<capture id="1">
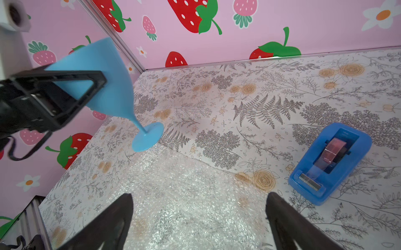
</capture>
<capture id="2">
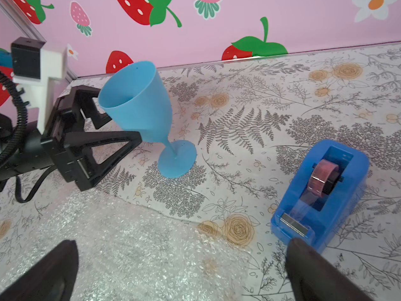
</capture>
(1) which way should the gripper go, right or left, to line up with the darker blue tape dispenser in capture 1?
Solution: Right.
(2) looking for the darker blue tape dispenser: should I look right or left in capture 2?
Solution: Right.
